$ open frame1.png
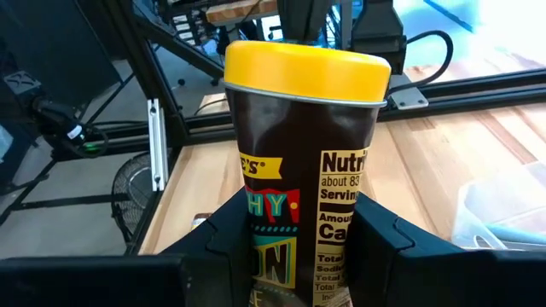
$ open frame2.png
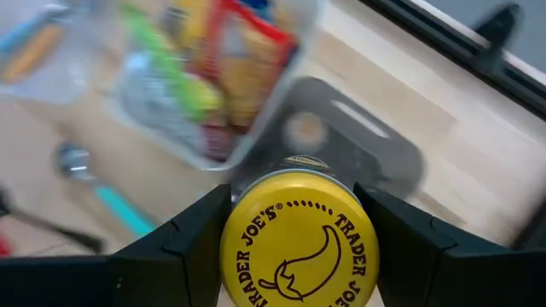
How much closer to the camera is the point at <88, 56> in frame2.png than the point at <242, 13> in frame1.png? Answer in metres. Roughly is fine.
1.0m

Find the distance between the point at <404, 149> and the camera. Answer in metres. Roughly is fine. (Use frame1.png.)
~0.4m

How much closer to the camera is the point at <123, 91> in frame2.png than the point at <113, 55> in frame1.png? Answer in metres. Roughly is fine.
2.8m

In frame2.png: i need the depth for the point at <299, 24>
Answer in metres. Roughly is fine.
~0.3m

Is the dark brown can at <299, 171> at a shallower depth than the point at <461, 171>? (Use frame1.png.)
yes

